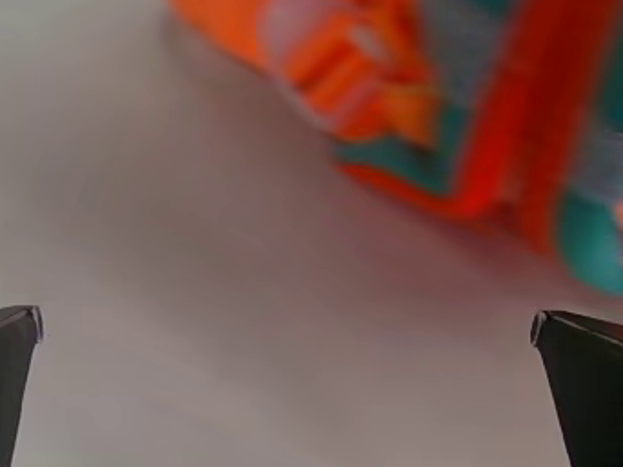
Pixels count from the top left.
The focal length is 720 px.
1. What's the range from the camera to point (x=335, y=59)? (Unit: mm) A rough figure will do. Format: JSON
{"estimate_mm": 205}
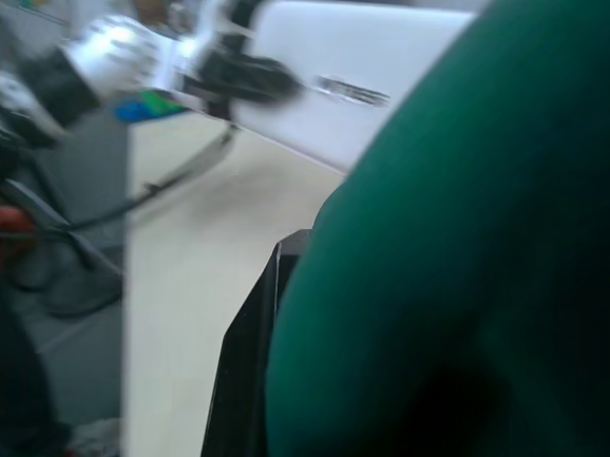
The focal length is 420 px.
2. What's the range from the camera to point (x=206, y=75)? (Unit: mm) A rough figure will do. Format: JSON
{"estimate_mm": 282}
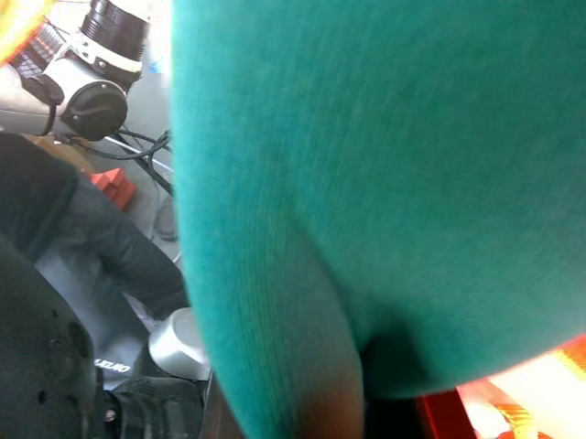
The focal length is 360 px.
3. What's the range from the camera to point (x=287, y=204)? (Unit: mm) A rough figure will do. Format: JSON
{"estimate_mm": 52}
